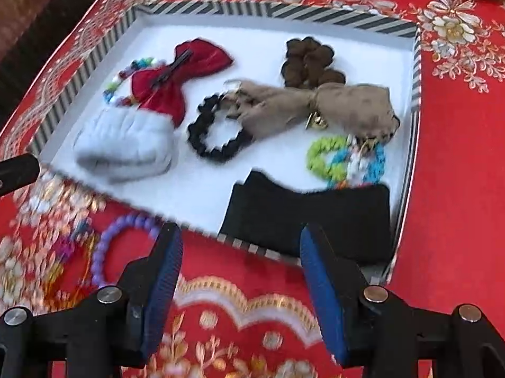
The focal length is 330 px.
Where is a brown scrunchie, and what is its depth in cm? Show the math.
Location: (307, 68)
Edge pixels: (281, 66), (333, 59)
Size in pixels = √((333 - 281)² + (66 - 59)²) = 52 px
Physical size ≈ 4.6 cm
Distance from the camera = focal length · physical size / size in pixels = 330 · 4.6 / 52 = 29.2 cm
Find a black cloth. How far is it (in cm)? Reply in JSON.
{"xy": [266, 214], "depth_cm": 20.1}
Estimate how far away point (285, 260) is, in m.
0.175
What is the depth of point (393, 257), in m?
0.158
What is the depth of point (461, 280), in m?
0.168
